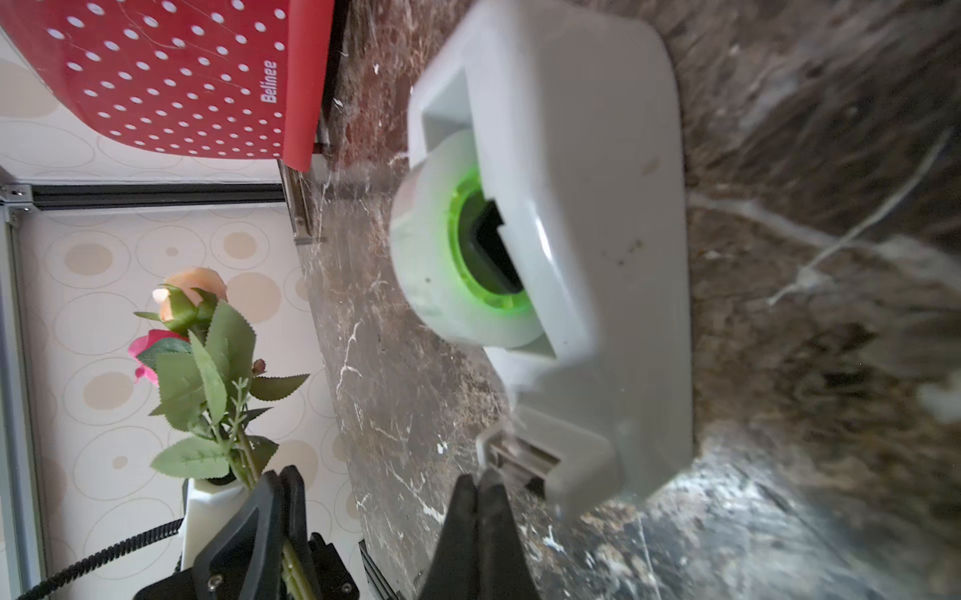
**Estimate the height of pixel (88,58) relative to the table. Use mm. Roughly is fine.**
about 157 mm

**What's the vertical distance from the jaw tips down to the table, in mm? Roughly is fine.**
about 51 mm

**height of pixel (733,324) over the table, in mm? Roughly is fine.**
about 0 mm

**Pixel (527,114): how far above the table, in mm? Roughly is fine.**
about 47 mm

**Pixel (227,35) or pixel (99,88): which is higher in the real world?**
pixel (99,88)

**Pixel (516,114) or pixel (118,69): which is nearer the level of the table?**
pixel (516,114)

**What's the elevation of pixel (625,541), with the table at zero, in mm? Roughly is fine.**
about 0 mm

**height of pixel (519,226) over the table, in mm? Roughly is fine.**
about 48 mm

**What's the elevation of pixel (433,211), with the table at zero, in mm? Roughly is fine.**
about 55 mm

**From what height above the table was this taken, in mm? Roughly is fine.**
about 94 mm

